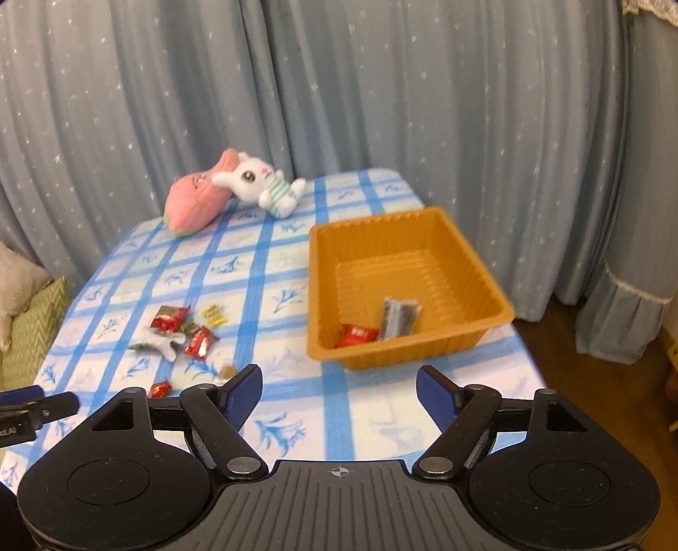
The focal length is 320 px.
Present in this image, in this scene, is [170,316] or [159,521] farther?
[170,316]

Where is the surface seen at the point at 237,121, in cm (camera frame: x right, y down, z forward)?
(-26.5, -40.5, 76.4)

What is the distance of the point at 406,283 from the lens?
472mm

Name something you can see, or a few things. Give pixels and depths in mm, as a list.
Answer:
- dark packet (399, 317): 384 mm
- orange tray (323, 269): 451 mm
- red packet (357, 335): 363 mm

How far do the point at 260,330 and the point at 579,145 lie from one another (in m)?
1.103

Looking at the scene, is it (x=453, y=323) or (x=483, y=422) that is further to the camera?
(x=453, y=323)

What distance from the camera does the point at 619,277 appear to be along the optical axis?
88.7 centimetres

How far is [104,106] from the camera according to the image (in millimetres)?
694

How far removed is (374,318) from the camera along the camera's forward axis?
42.5 centimetres

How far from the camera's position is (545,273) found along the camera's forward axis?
1121 mm

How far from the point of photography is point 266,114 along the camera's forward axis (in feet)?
2.611

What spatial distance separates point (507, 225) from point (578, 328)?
0.602 m

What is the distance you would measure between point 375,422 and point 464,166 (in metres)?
0.888

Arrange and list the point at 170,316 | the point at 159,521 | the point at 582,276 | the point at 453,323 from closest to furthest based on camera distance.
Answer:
the point at 159,521, the point at 453,323, the point at 170,316, the point at 582,276

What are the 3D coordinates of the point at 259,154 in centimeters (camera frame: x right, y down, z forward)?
(-21.3, -32.9, 83.2)

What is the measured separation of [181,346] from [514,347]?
44.3 centimetres

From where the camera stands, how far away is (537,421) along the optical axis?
6.4 centimetres

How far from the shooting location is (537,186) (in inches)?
38.08
